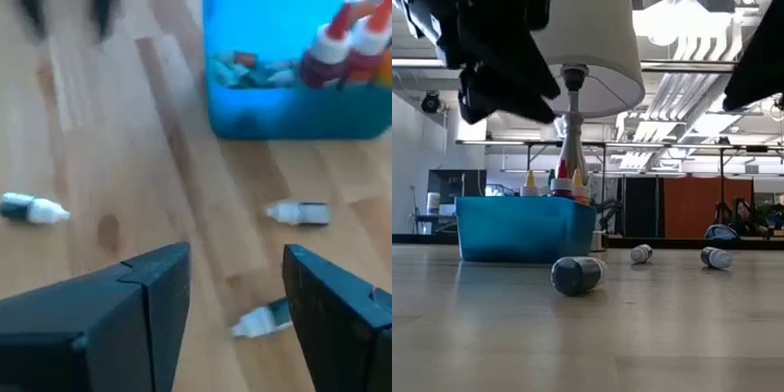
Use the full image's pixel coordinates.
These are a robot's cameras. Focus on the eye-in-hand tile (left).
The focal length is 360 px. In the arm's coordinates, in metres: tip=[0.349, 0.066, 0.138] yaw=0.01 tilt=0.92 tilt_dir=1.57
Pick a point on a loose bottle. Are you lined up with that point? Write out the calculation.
Loose bottle: at (261, 319)
Going straight down, the gripper lands at: (223, 343)
Error right in the image ~ 0.025 m
Error up in the image ~ 0.013 m
Image right, in the arm's axes = (cos(yaw), sin(yaw)) = (cos(0.01), sin(0.01)) = (1.000, 0.010)
Image up, in the arm's axes = (-sin(yaw), cos(yaw)) = (-0.010, 1.000)
Move = error right * image right + error up * image up = 0.025 * (1.000, 0.010) + 0.013 * (-0.010, 1.000) = (0.025, 0.013) m
New position = tip + move = (0.349, 0.066) + (0.025, 0.013) = (0.374, 0.079) m
Length of the move = sqrt(0.025**2 + 0.013**2) = 0.028 m
Lined up (within 0.02 m)? 0.028 >= 0.02, so no
